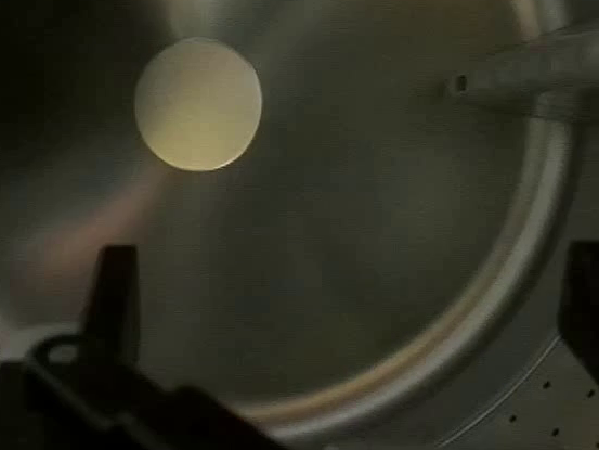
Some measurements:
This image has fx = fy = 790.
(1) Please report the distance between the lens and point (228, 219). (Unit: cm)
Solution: 48.7cm.
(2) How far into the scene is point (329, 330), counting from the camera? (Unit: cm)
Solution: That's 46.6cm.
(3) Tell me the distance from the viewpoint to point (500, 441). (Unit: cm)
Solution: Maybe 42.7cm.
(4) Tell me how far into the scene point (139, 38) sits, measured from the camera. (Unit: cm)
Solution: It's roughly 48.8cm from the lens.
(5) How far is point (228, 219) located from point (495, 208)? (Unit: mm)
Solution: roughly 155mm
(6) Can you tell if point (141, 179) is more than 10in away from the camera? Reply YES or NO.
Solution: YES
